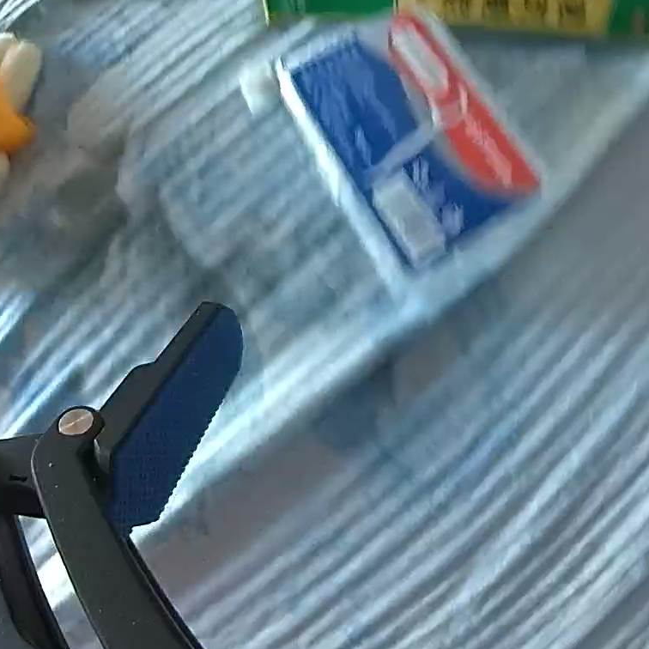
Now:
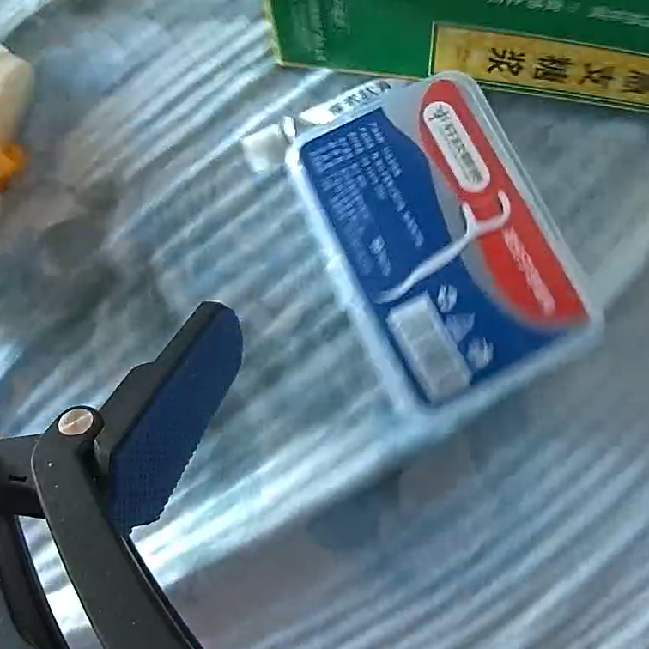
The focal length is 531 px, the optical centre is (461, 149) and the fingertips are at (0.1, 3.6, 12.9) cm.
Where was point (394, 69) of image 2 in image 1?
[365, 9]
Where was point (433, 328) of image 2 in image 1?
[412, 205]
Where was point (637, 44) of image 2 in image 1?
out of view
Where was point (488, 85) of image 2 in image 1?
[444, 18]
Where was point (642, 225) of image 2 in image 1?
[590, 129]
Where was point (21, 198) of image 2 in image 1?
[32, 161]
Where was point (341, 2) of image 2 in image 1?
out of view
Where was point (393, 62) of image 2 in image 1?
[364, 5]
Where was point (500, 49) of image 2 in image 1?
out of view
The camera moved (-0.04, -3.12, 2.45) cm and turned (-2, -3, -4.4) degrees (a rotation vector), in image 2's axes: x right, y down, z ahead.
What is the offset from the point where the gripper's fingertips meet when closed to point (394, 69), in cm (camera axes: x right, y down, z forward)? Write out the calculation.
In image 1: (365, 9)
Lens distortion: small
With the camera's turn undone = (365, 9) rotated by (2, 3, 4.4) degrees = (404, -16)
Parallax in y = -16 − 69 = -85 px
Pixels from centre = -16 − 149 = -165 px
Depth = (focal length × move down − pixels from centre × move ahead) ÷ parallax = (531 × (-3.12) − (-165) × 2.45) ÷ (-85) = (-1656.72 − (-404.25)) ÷ (-85) = -1252.47 ÷ (-85) = 14.7 cm
Right of the camera = (x − centre x) × depth ÷ focal length = (394 − 461) × 14.7 ÷ 531 = -1.9 cm
Down from the camera = (y − centre y) × depth ÷ focal length = (69 − 149) × 14.7 ÷ 531 = -2.2 cm
From the fingertips = (right, down, depth) − fingertips = (-1.9, -2.2, 14.7) − (0.1, 3.6, 12.9) = (-2.0, -5.8, 1.8) cm
Between the fingers? no
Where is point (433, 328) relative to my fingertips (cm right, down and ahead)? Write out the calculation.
In image 1: (412, 205)
Lens distortion: small
With the camera's turn undone = (412, 205) rotated by (2, 3, 4.4) degrees = (437, 183)
Parallax in y = 183 − 328 = -145 px
Pixels from centre = 183 − 149 = 34 px
Depth = (focal length × move down − pixels from centre × move ahead) ÷ parallax = (531 × (-3.12) − 34 × 2.45) ÷ (-145) = (-1656.72 − 83.3) ÷ (-145) = -1740.02 ÷ (-145) = 12.0 cm
Right of the camera ≈ -0.7 cm
Down from the camera ≈ 4.2 cm
From the fingertips = (right, down, depth) − fingertips = (-0.7, 4.2, 12.0) − (0.1, 3.6, 12.9) = (-0.8, 0.6, -0.9) cm
Between the fingers? yes
